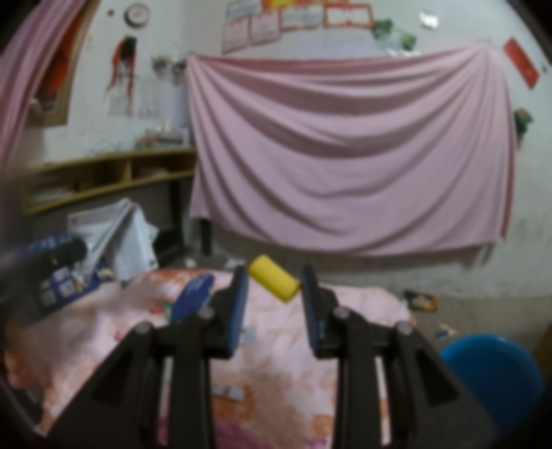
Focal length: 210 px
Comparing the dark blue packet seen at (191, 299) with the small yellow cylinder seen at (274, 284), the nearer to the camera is the small yellow cylinder.
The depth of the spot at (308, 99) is 34.8 inches.
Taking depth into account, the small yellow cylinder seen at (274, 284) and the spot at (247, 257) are 48.6 inches apart.
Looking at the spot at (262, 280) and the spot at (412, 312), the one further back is the spot at (412, 312).
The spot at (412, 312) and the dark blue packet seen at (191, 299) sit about 41.5 inches from each other.
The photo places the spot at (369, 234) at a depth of 35.3 inches.
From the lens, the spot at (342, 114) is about 33.7 inches away.
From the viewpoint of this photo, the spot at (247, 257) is 52.1 inches away.
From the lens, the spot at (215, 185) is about 44.1 inches away.
